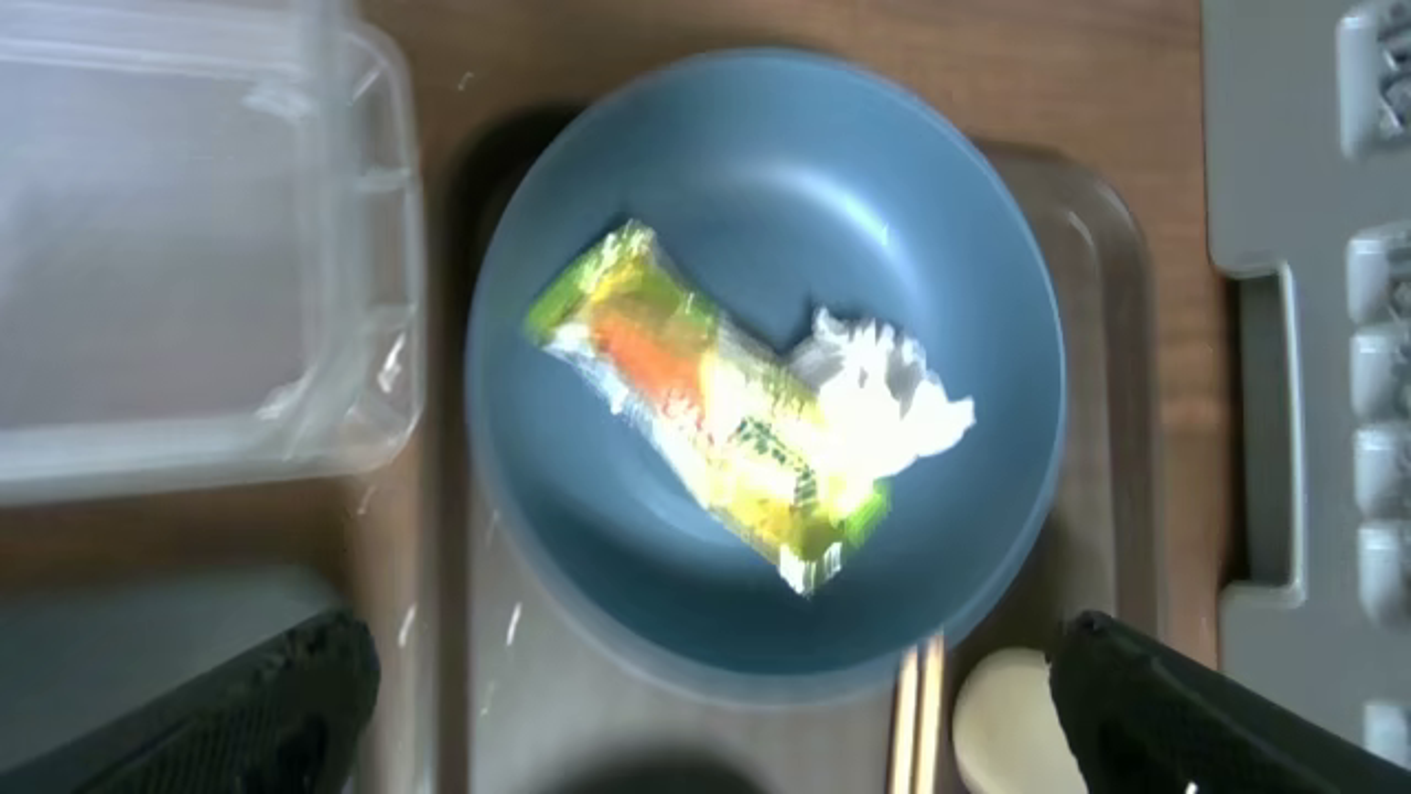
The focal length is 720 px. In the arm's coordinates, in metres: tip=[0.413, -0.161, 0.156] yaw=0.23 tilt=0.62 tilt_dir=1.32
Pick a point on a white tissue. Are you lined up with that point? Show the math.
White tissue: at (898, 422)
Going straight down, the gripper lands at: (570, 542)
Gap right in the image ≈ 0.109 m
Gap up in the image ≈ 0.039 m
Image right, in the arm's axes = (cos(yaw), sin(yaw)) = (cos(0.23), sin(0.23)) = (0.974, 0.228)
Image up, in the arm's axes = (-sin(yaw), cos(yaw)) = (-0.228, 0.974)
Move = gap right × image right + gap up × image up = 0.109 × (0.974, 0.228) + 0.039 × (-0.228, 0.974) = (0.097, 0.063) m
New position = tip + move = (0.413, -0.161) + (0.097, 0.063) = (0.510, -0.098) m
Length of the move = √(0.097² + 0.063²) = 0.116 m
Lined up (within 0.02 m)? 0.116 ≥ 0.02, so no
